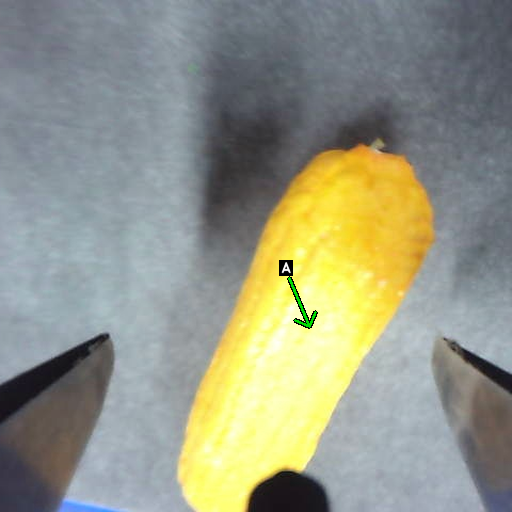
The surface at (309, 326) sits 0.013 m from the gripper's fingertips.
